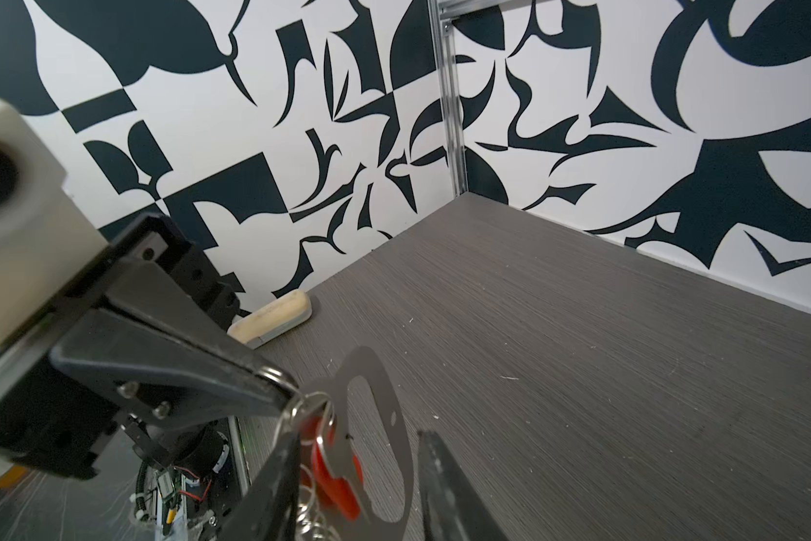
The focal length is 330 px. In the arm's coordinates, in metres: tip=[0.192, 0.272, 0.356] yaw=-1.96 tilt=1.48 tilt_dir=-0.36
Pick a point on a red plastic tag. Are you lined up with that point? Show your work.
Red plastic tag: pixel (337, 493)
Going straight down, the gripper lands: below the picture
Gap right in the picture ≈ -0.014 m
Gap up in the picture ≈ -0.001 m
Picture right, in the arm's axes = (cos(yaw), sin(yaw)) = (cos(-1.96), sin(-1.96)) = (-0.379, -0.925)
Picture up, in the arm's axes = (-sin(yaw), cos(yaw)) = (0.925, -0.379)
Move = gap right × picture right + gap up × picture up = -0.014 × (-0.379, -0.925) + (-0.001) × (0.925, -0.379) = (0.004, 0.013) m
Target = tip + move = (0.192, 0.272) + (0.004, 0.013) = (0.196, 0.285) m
Distance to move = √(0.004² + 0.013²) = 0.014 m
Lined up (within 0.02 m)? 0.014 < 0.02, so yes
